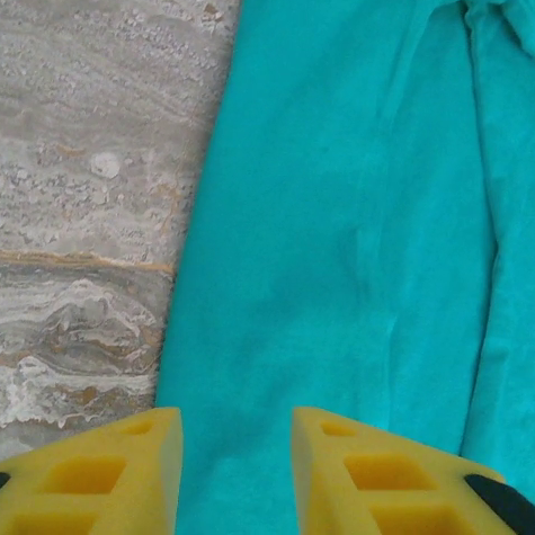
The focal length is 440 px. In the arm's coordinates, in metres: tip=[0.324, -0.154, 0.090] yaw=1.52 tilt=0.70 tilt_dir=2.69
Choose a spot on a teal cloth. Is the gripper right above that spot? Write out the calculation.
Teal cloth: at (375, 269)
Where the gripper would land: (174, 398)
Offset right in the image ~ 0.085 m
Offset up in the image ~ 0.050 m
Image right, in the arm's axes = (cos(yaw), sin(yaw)) = (cos(1.52), sin(1.52)) = (0.051, 0.999)
Image up, in the arm's axes = (-sin(yaw), cos(yaw)) = (-0.999, 0.051)
Move = offset right * image right + offset up * image up = 0.085 * (0.051, 0.999) + 0.050 * (-0.999, 0.051) = (-0.046, 0.087) m
New position = tip + move = (0.324, -0.154) + (-0.046, 0.087) = (0.278, -0.067) m
Distance to move = sqrt((-0.046)**2 + 0.087**2) = 0.098 m
Lined up (within 0.02 m)? 0.098 >= 0.02, so no
